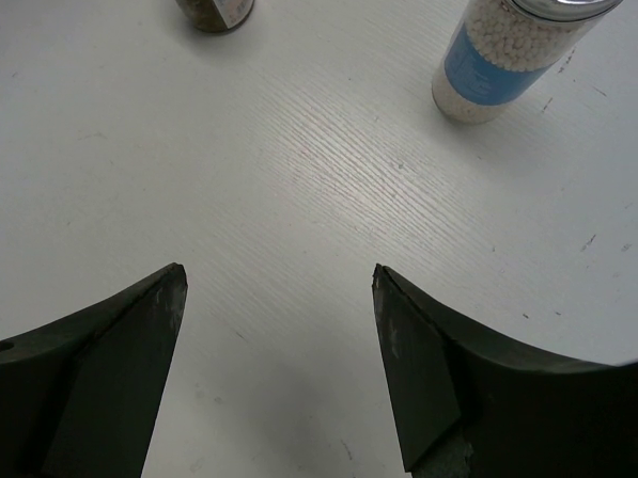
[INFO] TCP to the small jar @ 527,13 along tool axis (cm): 10.6
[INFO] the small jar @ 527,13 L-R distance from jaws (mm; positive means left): -106
